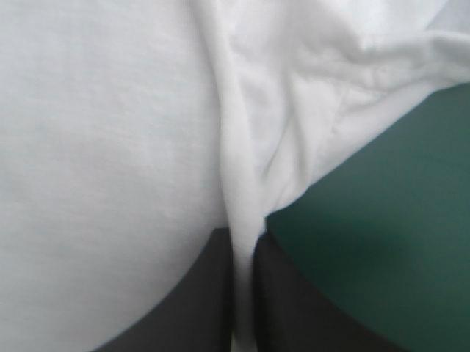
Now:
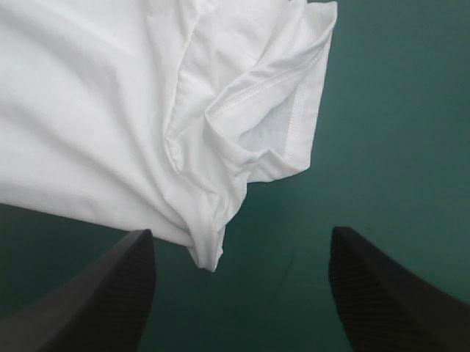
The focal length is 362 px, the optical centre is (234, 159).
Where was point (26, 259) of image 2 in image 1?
out of view
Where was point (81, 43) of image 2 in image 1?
out of view
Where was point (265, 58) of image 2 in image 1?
out of view
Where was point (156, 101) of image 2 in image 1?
out of view
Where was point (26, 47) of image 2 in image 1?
out of view
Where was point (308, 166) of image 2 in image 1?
out of view
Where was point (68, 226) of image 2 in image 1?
out of view
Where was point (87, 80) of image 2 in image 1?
out of view
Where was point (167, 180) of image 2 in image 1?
out of view
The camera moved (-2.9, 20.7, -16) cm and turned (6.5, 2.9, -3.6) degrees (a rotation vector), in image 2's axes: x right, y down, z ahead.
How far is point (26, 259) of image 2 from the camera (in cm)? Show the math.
In image 1: out of view, so can't triangulate
Depth by eye ≈ 27.0 cm
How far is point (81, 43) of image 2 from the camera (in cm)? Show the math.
In image 1: out of view, so can't triangulate
Depth by eye ≈ 26.2 cm
